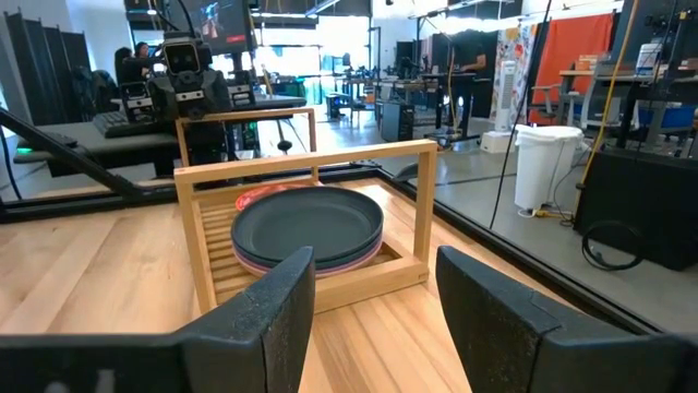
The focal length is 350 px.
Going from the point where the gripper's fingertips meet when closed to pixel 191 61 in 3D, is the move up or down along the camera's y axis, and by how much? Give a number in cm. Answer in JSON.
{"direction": "up", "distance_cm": 22.9}

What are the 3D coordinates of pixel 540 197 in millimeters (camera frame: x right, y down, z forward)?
(1658, -24, 3022)

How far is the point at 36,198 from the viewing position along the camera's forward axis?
71.0 centimetres

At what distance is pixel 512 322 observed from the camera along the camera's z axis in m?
0.068

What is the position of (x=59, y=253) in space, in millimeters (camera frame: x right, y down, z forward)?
(-413, 78, 507)

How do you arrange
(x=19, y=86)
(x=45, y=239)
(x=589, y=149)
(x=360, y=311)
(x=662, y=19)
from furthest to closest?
1. (x=19, y=86)
2. (x=589, y=149)
3. (x=662, y=19)
4. (x=45, y=239)
5. (x=360, y=311)

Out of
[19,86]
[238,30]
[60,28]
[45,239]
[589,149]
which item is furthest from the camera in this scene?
[60,28]

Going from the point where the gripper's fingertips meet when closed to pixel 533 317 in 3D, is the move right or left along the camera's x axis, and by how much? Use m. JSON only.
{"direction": "right", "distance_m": 0.023}

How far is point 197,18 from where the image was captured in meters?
1.216

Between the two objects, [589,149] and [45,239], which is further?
[589,149]

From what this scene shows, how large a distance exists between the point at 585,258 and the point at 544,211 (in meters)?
0.774

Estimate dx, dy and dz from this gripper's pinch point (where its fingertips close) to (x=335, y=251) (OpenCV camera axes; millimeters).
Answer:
(-24, 45, 326)

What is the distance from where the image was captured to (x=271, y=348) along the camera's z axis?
6.2 centimetres

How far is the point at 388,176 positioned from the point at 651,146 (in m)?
3.590

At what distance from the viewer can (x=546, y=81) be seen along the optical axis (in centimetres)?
476.5

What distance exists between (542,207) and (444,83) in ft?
9.472

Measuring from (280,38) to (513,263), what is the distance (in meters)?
5.343

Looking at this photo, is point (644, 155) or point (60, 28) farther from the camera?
point (60, 28)

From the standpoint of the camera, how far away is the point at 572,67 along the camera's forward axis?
14.539 feet

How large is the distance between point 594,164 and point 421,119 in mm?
3764

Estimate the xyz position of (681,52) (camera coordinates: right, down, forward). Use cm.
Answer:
(232.4, -101.9, 245.2)

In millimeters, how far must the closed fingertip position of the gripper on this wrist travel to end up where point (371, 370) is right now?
232

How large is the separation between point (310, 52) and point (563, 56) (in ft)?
11.164

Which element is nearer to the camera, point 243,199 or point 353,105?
point 243,199

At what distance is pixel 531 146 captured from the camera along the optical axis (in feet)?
9.464

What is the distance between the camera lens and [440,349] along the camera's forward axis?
32.4 centimetres

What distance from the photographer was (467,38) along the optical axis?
502.1 centimetres
